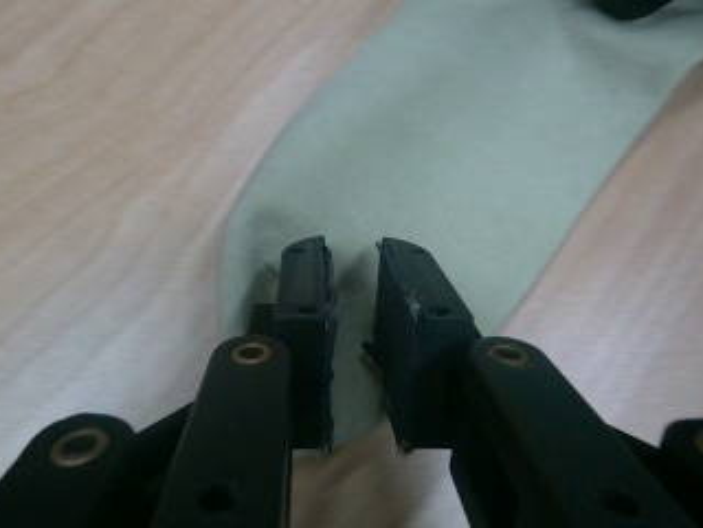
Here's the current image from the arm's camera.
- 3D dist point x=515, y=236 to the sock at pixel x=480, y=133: 1 inch.
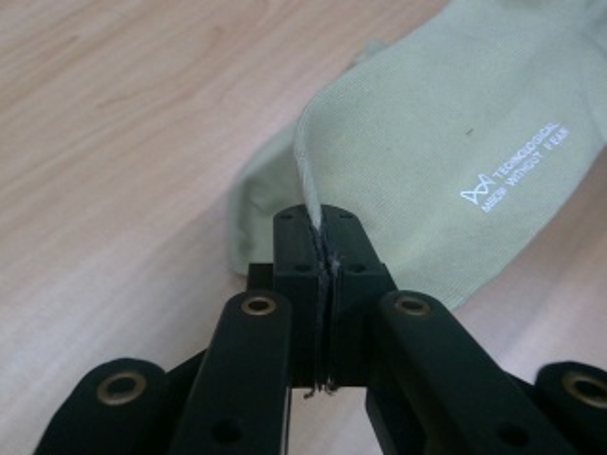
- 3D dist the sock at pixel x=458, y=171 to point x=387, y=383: 3 inches.
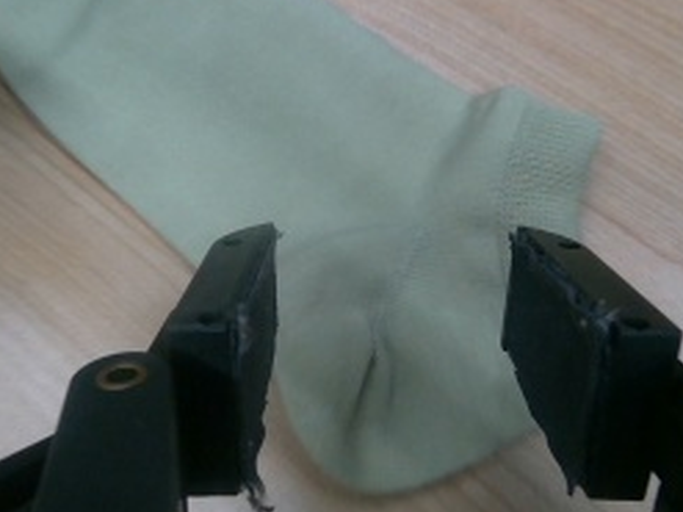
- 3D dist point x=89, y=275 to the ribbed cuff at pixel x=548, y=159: 4 inches.
